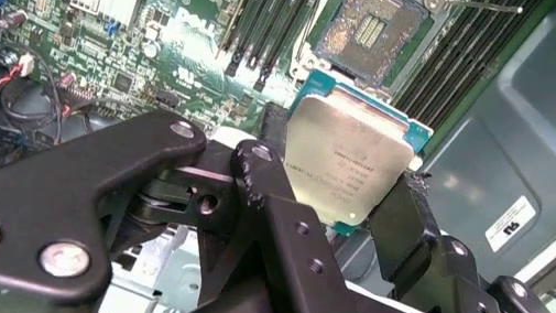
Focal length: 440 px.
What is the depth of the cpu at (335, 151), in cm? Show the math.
Physical size ≈ 4.3 cm
Edge pixels: (287, 124), (393, 184)
Size in pixels = √((393 - 287)² + (184 - 124)²) = 122 px
Depth = focal length · physical size / size in pixels = 440 · 4.3 / 122 = 15.5 cm
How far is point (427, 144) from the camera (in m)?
0.323
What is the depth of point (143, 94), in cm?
30.9
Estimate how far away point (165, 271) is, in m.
0.293
